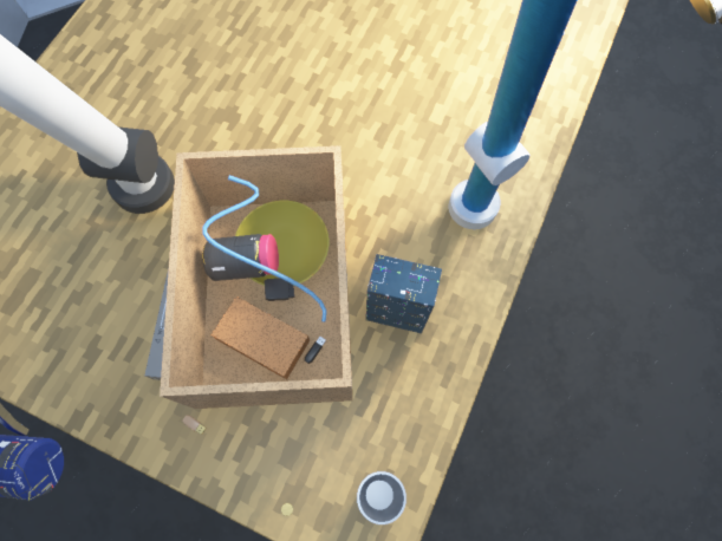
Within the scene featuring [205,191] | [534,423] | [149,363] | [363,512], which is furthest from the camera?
[534,423]

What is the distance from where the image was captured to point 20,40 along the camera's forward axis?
2.001m

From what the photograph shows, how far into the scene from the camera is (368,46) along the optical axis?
3.784 ft

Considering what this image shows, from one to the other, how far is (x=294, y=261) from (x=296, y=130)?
0.919 ft

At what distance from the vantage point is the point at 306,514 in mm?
845

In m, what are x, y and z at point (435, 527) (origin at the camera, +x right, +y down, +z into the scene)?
(0.197, 0.684, 1.453)

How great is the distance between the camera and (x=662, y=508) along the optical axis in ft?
4.827

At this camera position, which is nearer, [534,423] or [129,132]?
[129,132]

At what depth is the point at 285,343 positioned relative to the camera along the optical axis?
89.5 centimetres

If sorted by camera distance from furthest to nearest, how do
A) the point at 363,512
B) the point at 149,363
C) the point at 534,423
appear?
the point at 534,423 → the point at 149,363 → the point at 363,512

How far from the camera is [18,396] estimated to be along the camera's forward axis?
0.905 metres

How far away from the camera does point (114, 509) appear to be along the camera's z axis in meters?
1.465

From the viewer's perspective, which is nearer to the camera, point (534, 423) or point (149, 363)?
point (149, 363)

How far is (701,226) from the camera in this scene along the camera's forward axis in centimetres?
175.6

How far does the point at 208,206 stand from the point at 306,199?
180mm

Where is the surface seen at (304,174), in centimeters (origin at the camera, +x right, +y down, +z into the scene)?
(-9.7, -16.3, 92.9)

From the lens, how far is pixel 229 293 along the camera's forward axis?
3.163 ft

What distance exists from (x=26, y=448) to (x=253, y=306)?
37.0 cm

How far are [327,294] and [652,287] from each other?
1196mm

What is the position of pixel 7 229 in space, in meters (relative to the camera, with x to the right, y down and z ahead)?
(-0.652, -0.075, 1.008)

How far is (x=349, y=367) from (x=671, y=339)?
1287mm

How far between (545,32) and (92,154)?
0.655 metres

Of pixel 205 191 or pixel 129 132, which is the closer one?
pixel 129 132
